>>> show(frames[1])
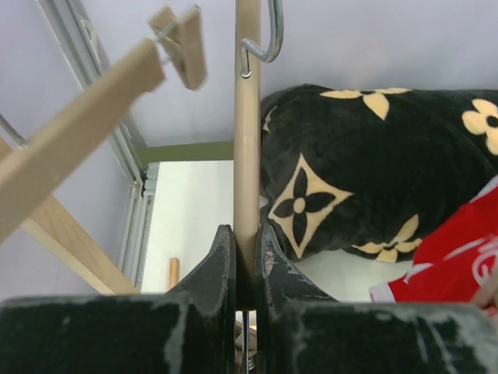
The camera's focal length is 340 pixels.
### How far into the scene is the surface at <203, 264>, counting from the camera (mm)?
97 mm

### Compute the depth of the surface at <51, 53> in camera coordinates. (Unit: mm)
460 mm

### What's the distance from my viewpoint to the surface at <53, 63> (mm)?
465 mm

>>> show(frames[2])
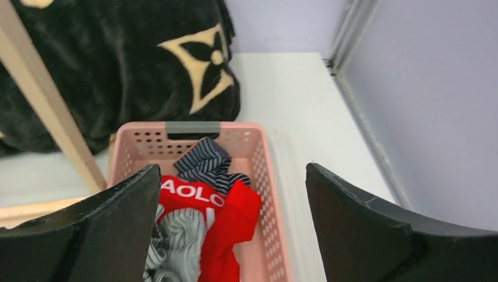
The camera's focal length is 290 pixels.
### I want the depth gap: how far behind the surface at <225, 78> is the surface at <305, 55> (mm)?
278 mm

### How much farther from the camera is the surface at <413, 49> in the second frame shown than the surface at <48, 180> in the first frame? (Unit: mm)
350 mm

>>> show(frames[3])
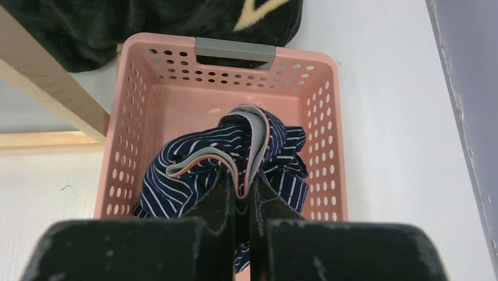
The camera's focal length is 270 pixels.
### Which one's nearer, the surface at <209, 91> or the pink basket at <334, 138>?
The pink basket at <334, 138>

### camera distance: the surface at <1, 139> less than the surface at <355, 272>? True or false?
False

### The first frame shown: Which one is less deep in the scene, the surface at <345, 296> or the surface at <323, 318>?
The surface at <323, 318>

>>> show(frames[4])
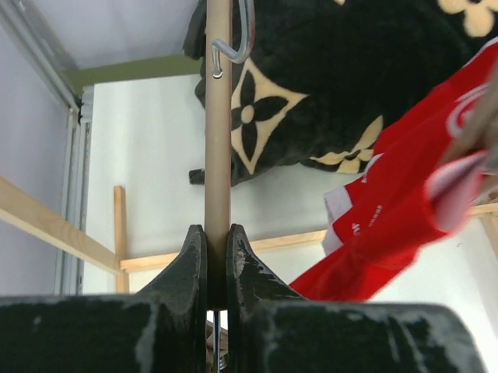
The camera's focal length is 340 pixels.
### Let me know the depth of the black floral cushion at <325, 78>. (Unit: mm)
449 mm

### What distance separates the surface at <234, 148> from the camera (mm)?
494 mm

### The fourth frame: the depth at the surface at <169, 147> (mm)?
599 mm

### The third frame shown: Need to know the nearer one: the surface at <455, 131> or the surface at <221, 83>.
The surface at <221, 83>

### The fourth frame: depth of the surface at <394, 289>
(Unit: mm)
526 mm

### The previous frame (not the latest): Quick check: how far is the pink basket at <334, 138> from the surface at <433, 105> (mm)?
228 mm

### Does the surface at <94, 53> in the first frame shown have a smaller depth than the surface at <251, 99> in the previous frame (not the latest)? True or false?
False

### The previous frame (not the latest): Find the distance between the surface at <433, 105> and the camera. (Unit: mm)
388 mm

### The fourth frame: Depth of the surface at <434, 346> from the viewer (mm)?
34 mm

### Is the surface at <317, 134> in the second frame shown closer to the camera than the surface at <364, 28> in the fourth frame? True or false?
False

